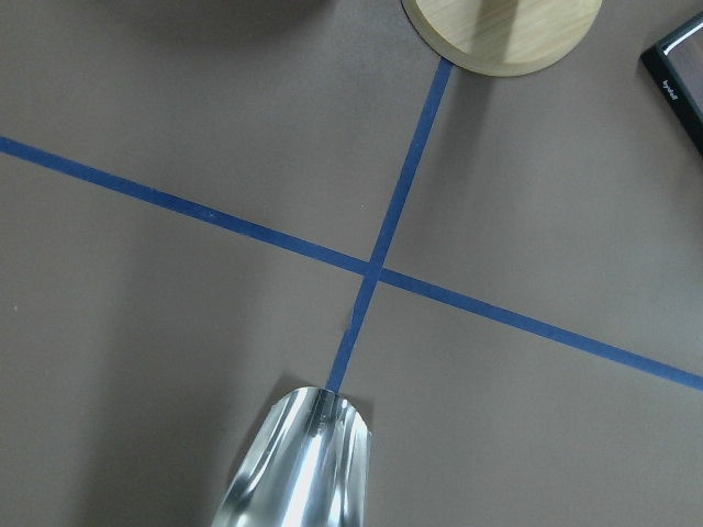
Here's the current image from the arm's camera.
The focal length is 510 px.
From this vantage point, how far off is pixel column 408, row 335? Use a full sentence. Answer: In camera coordinates, pixel column 408, row 335 has a depth of 362 mm.
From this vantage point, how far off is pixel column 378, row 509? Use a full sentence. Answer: In camera coordinates, pixel column 378, row 509 has a depth of 363 mm.
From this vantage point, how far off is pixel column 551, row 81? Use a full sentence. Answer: In camera coordinates, pixel column 551, row 81 has a depth of 368 mm.
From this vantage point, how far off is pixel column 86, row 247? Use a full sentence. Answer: In camera coordinates, pixel column 86, row 247 has a depth of 342 mm.
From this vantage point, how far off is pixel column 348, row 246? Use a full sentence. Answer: In camera coordinates, pixel column 348, row 246 has a depth of 357 mm.
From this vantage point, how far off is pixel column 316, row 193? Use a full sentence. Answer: In camera coordinates, pixel column 316, row 193 has a depth of 354 mm.
